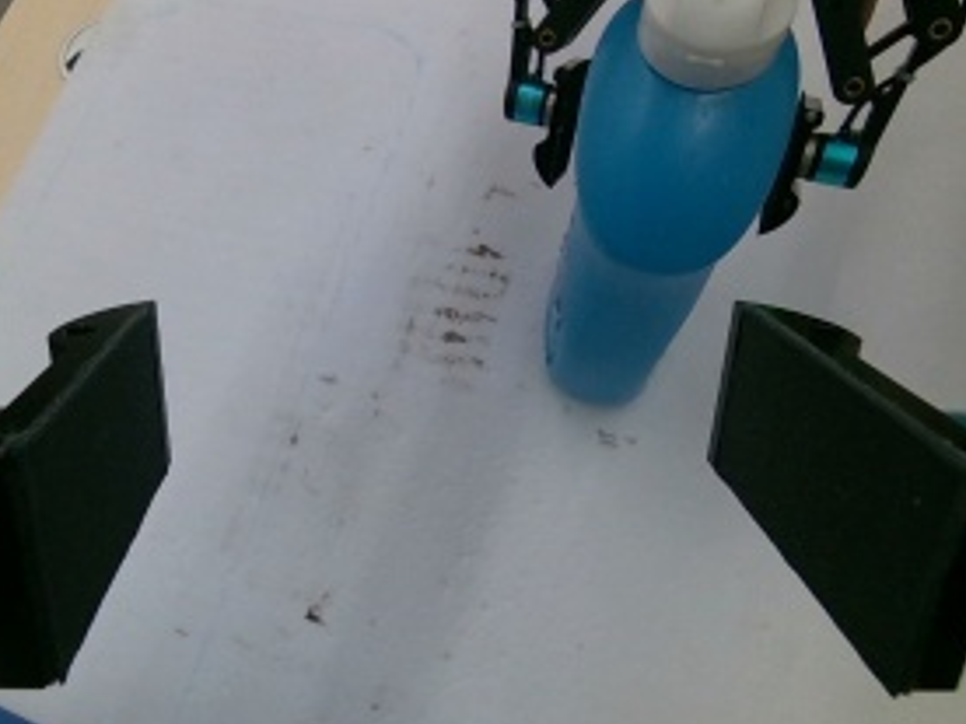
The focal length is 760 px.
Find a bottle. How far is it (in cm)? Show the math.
Pixel: (687, 120)
Opposite edges: (578, 141), (775, 174)
Size in pixels = √((775 - 578)² + (174 - 141)²) = 200 px
Actual size ≈ 4.9 cm
Depth = focal length × actual size / size in pixels = 760 × 4.9 / 200 = 18.6 cm
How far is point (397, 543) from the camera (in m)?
0.324
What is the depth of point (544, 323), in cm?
34.8
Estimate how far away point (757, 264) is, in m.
0.343
